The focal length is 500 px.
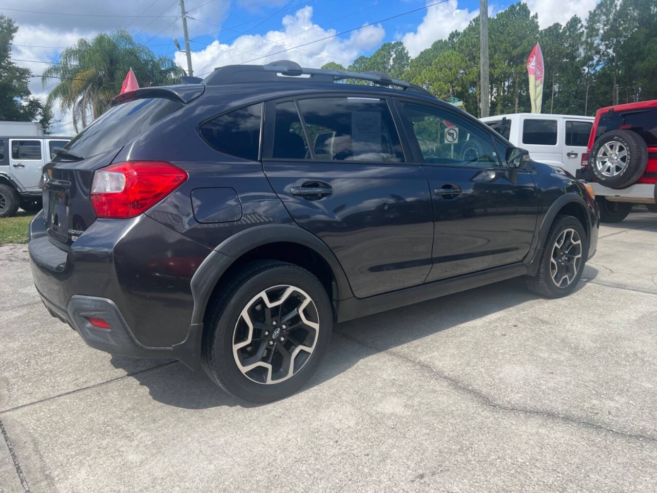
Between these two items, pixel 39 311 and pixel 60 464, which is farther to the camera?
pixel 39 311

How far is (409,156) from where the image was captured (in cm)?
327

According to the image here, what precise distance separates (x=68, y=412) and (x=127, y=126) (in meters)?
1.55

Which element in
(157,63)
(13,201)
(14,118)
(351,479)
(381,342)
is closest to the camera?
(351,479)

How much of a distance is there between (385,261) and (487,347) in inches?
38.5

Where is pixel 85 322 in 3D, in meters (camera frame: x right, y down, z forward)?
(-1.18, 0.37, 2.42)

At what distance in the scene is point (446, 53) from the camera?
39.5 metres

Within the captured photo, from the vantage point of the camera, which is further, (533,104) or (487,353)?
(533,104)

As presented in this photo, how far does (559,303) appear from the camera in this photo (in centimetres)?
432

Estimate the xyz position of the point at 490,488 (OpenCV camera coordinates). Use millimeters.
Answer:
(646, 964, 1983)

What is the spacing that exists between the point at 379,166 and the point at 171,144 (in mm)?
1267

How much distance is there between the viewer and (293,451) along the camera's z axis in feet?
7.45

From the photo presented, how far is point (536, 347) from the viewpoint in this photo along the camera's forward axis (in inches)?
132

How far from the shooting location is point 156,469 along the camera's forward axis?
2166 mm

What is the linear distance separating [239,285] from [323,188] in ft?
2.38

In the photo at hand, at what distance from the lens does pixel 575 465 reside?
212 centimetres

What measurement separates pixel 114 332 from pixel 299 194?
1.15m

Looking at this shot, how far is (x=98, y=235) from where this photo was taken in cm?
230

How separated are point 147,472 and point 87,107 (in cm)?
2590

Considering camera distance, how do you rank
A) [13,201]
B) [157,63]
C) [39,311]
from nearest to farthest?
1. [39,311]
2. [13,201]
3. [157,63]

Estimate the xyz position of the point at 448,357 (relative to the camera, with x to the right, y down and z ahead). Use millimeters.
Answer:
(776, 720, 3219)

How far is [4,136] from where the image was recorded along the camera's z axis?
12.4 meters

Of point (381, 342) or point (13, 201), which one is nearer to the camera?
point (381, 342)
